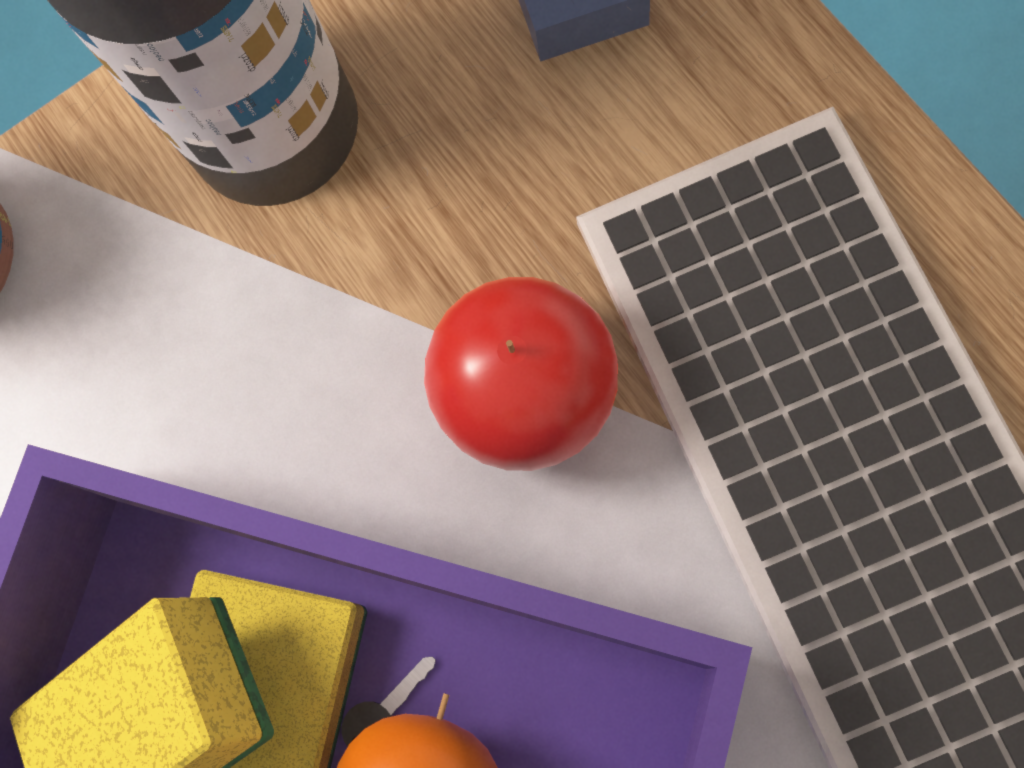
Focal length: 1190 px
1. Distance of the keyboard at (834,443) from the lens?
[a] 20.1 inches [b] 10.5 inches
a
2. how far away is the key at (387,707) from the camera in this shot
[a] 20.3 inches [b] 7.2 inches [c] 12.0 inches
a
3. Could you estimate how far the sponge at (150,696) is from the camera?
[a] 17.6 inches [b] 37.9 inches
a
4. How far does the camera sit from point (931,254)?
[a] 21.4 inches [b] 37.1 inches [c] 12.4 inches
a
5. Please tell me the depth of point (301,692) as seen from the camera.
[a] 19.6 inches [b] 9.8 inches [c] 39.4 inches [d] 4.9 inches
a
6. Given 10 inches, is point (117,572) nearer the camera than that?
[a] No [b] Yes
a
